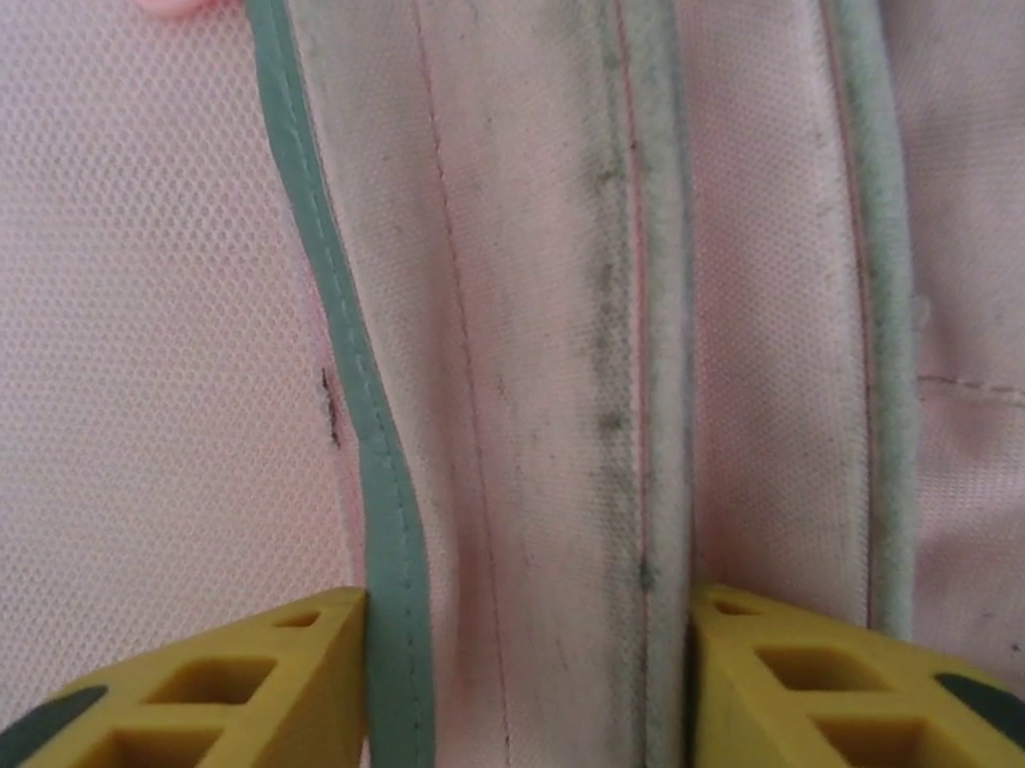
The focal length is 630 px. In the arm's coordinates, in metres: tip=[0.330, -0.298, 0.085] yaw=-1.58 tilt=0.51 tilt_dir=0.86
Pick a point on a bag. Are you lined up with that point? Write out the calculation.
Bag: pixel (513, 320)
Spot straight below the gripper: (511, 607)
Gap right in the image: about 0.002 m
Gap up in the image: about 0.043 m
Image right, in the arm's axes = (cos(yaw), sin(yaw)) = (cos(-1.58), sin(-1.58)) = (-0.009, -1.000)
Image up, in the arm's axes = (-sin(yaw), cos(yaw)) = (1.000, -0.009)
Move = gap right * image right + gap up * image up = 0.002 * (-0.009, -1.000) + 0.043 * (1.000, -0.009) = (0.043, -0.002) m
New position = tip + move = (0.330, -0.298) + (0.043, -0.002) = (0.373, -0.300) m
Distance to move = sqrt(0.043^2 + (-0.002)^2) = 0.043 m
Lined up (within 0.02 m)? 0.043 >= 0.02, so no
